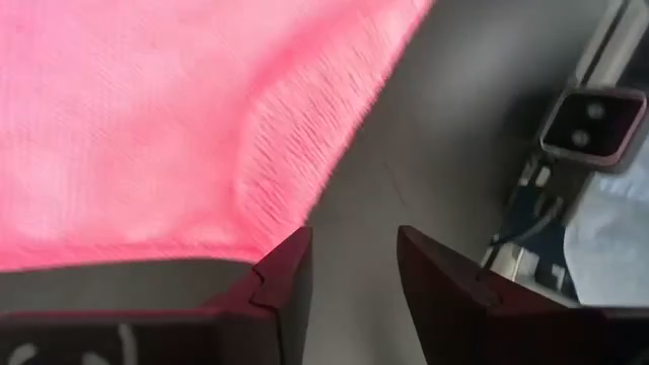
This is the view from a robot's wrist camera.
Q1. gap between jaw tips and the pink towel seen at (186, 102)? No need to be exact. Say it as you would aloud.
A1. three inches

